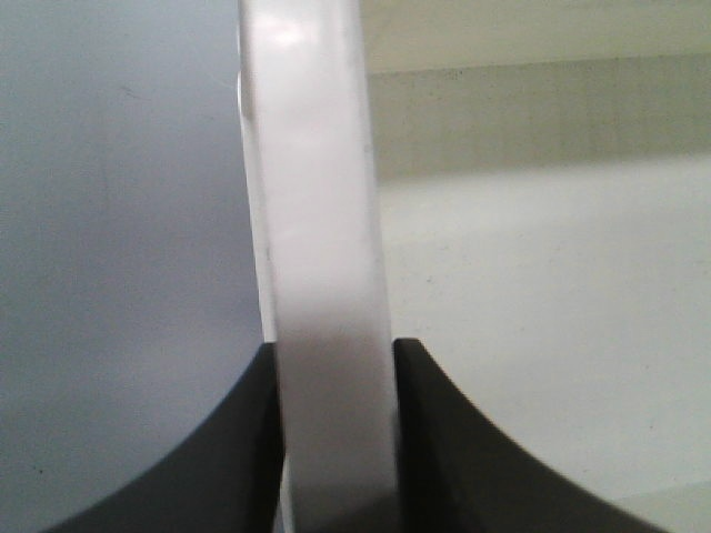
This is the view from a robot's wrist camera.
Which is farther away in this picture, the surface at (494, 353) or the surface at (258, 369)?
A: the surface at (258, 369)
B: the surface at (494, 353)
B
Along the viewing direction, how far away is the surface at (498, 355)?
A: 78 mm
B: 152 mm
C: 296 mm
C
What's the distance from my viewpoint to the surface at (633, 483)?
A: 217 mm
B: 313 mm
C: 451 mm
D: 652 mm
B
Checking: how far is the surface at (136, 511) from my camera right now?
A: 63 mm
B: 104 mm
A
